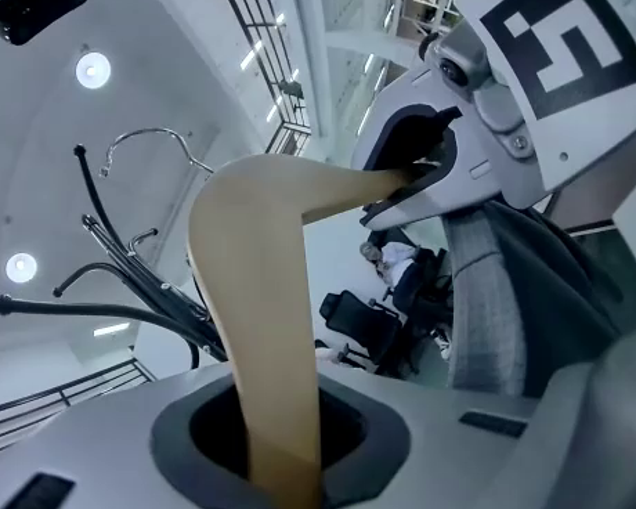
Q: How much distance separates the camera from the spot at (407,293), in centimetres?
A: 203.1 centimeters
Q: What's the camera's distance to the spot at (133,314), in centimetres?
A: 18.3 centimeters
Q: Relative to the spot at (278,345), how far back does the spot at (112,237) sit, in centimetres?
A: 18.1 centimeters
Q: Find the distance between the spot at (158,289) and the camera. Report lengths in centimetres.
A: 23.6 centimeters
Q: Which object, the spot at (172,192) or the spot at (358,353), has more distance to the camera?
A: the spot at (172,192)
